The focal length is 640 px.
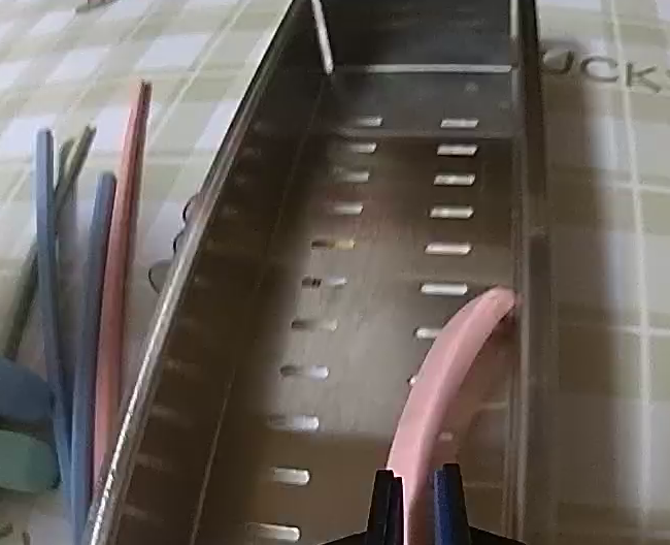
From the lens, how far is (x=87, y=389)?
19.2cm

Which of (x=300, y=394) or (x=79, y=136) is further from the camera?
(x=79, y=136)

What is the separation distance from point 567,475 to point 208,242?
11.4 centimetres

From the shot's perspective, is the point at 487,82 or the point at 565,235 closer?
the point at 565,235

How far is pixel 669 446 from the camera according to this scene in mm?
148

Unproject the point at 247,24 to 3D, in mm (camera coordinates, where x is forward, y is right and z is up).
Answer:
(321, -49, 132)

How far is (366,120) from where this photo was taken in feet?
0.822

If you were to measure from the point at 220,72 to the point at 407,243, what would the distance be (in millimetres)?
145

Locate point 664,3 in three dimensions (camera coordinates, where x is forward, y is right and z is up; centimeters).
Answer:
(28.4, 16.8, 14.8)

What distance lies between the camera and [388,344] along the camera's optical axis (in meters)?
0.184

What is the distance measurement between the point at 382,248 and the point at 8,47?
336 millimetres

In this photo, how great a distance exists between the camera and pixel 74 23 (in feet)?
1.234

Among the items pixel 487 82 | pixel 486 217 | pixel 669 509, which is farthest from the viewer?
pixel 487 82

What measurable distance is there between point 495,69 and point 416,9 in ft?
0.139

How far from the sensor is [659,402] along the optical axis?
0.156m

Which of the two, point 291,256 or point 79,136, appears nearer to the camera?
point 291,256

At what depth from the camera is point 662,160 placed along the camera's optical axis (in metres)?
0.212

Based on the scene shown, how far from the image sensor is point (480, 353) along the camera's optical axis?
158 millimetres

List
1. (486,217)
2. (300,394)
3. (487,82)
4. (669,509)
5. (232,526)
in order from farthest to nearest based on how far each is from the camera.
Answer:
1. (487,82)
2. (486,217)
3. (300,394)
4. (232,526)
5. (669,509)

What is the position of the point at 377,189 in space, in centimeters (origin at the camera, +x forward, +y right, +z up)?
(22.4, 1.5, 2.9)

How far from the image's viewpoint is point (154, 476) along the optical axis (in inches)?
5.56

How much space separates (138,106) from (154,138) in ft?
0.092

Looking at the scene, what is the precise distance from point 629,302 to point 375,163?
0.342 ft
